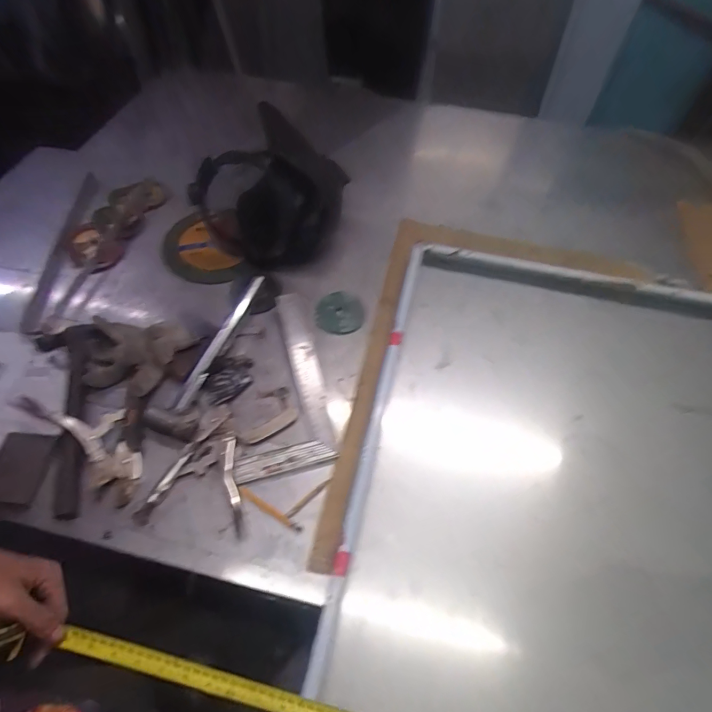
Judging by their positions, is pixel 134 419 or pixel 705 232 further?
pixel 705 232

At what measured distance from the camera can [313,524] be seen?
0.576 m

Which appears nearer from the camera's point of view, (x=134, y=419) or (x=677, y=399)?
(x=134, y=419)

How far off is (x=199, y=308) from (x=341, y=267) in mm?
272

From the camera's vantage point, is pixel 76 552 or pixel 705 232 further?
pixel 705 232

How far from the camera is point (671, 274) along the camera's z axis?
84.0cm

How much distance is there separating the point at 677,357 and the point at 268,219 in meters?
0.758

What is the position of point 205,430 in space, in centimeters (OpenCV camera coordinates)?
(-22.3, 11.0, 62.6)

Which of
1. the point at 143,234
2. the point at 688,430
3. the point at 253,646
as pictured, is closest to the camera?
the point at 253,646

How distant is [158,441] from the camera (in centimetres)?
64.0

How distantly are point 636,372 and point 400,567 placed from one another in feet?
1.714

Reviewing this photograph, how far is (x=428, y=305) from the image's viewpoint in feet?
2.508

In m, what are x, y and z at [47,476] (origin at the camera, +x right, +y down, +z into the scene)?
(-0.425, 0.166, 0.584)

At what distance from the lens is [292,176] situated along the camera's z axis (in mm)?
733

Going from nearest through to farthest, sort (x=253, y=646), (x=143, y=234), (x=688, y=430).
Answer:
1. (x=253, y=646)
2. (x=688, y=430)
3. (x=143, y=234)

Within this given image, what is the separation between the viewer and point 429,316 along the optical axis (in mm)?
756

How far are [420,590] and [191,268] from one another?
689 mm

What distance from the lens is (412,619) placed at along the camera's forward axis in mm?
535

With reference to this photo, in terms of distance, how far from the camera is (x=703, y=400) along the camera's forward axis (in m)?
0.702

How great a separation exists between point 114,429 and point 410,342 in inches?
18.69

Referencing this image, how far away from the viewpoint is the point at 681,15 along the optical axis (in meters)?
1.213

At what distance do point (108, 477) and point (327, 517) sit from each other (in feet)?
1.019

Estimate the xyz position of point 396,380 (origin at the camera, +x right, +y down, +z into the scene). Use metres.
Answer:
(0.066, 0.039, 0.682)
